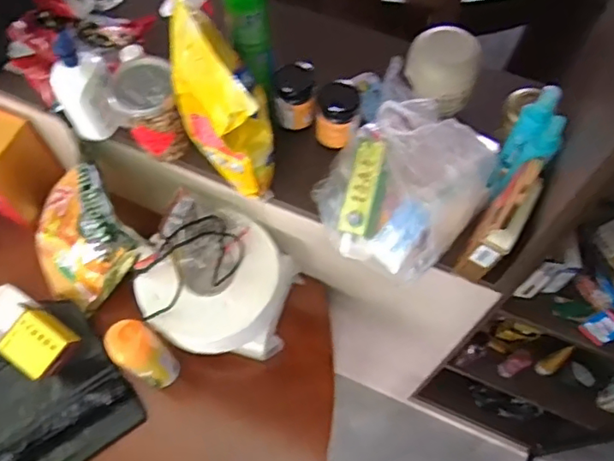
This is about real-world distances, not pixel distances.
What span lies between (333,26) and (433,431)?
1.16 meters

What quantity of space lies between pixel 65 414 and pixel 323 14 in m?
0.88

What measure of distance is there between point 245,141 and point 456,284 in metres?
0.44

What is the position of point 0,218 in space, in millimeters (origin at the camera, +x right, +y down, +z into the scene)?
(-592, -24, 1076)

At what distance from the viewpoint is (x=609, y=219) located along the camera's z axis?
2.776 feet

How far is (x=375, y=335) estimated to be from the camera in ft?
4.29

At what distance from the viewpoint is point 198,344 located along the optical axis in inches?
35.14

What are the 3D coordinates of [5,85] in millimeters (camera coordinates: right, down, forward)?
(-521, -251, 963)

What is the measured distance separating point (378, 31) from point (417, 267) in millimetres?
578

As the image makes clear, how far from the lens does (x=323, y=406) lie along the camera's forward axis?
101.0cm

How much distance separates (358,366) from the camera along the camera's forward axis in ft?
4.87

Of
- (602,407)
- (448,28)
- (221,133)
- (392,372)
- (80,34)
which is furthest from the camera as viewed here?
(392,372)

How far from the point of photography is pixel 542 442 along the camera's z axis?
143.3 centimetres

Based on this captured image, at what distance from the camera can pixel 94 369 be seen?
1.01 m

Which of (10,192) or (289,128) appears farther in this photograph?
(10,192)

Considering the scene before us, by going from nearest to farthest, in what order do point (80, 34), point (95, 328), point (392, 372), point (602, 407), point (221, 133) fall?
point (221, 133), point (80, 34), point (95, 328), point (602, 407), point (392, 372)

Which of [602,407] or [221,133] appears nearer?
[221,133]

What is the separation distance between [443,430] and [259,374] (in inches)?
32.25

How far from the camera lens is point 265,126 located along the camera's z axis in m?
0.80

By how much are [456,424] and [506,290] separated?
90.0cm

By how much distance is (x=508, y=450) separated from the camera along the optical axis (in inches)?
59.54

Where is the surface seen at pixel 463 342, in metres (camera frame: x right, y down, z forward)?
(0.316, 0.226, 1.130)
